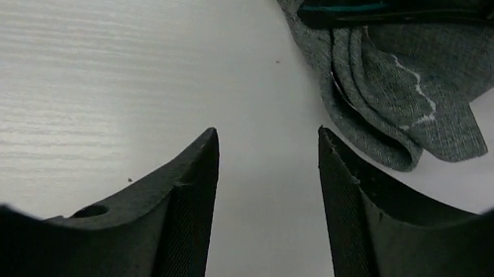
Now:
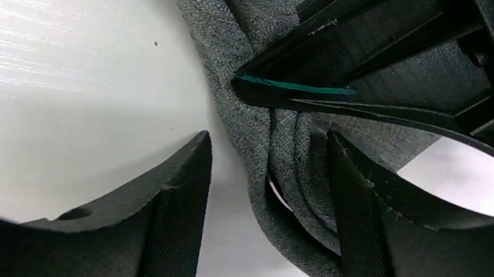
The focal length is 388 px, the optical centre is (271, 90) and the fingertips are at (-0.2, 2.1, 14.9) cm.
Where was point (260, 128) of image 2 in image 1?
[322, 45]
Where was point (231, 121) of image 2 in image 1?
[302, 43]
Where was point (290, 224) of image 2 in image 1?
[353, 116]
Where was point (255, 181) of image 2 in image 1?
[323, 83]
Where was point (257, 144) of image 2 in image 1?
[322, 56]
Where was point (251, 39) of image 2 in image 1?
out of view
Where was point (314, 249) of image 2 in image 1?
[376, 139]
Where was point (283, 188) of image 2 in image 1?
[343, 86]
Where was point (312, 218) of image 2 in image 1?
[367, 107]
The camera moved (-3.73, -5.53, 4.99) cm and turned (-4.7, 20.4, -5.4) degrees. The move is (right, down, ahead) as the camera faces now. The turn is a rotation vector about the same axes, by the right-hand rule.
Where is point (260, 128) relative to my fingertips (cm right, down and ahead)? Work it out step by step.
Same point in image 1: (322, 45)
Lens distortion: small
Without the rotation = (322, 45) rotated by (4.7, -20.4, 5.4) degrees = (188, 10)
Disparity in y = 10 - 128 = -118 px
Pixels from centre = 10 - 90 = -80 px
Depth = (focal length * move down - pixels from centre * move ahead) / disparity = (388 * (-5.53) - (-80) * 4.99) / (-118) = (-2145.64 - (-399.2)) / (-118) = -1746.44 / (-118) = 14.8 cm
Right of the camera = (x - centre x) * depth / focal length = (260 - 271) * 14.8 / 388 = -0.4 cm
Down from the camera = (y - centre y) * depth / focal length = (128 - 90) * 14.8 / 388 = 1.4 cm
Offset = (right, down, depth) - fingertips = (-0.4, 1.4, 14.8) - (-0.2, 2.1, 14.9) = (-0.2, -0.7, -0.1) cm
Between the fingers? yes
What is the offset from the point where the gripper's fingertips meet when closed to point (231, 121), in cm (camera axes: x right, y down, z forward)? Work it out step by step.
Same point in image 1: (302, 43)
Lens distortion: small
Without the rotation = (302, 43) rotated by (4.7, -20.4, 5.4) degrees = (167, 4)
Disparity in y = 4 - 121 = -117 px
Pixels from centre = 4 - 90 = -86 px
Depth = (focal length * move down - pixels from centre * move ahead) / disparity = (388 * (-5.53) - (-86) * 4.99) / (-117) = (-2145.64 - (-429.14)) / (-117) = -1716.5 / (-117) = 14.7 cm
Right of the camera = (x - centre x) * depth / focal length = (231 - 271) * 14.7 / 388 = -1.5 cm
Down from the camera = (y - centre y) * depth / focal length = (121 - 90) * 14.7 / 388 = 1.2 cm
Offset = (right, down, depth) - fingertips = (-1.5, 1.2, 14.7) - (-0.2, 2.1, 14.9) = (-1.3, -0.9, -0.2) cm
Between the fingers? maybe
